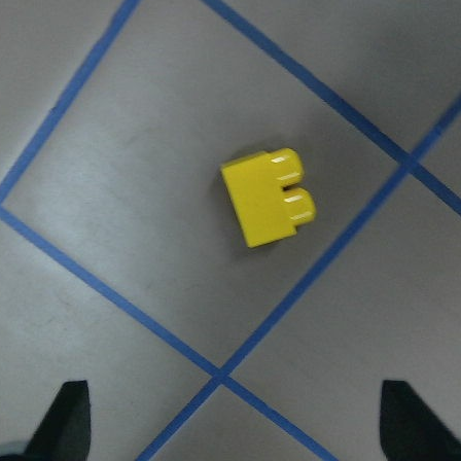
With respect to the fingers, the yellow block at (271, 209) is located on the right.
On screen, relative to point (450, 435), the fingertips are higher.
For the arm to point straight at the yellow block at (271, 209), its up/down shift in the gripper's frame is 4.1cm up.
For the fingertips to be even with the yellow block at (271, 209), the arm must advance 19.5cm.
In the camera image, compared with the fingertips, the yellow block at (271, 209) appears higher.
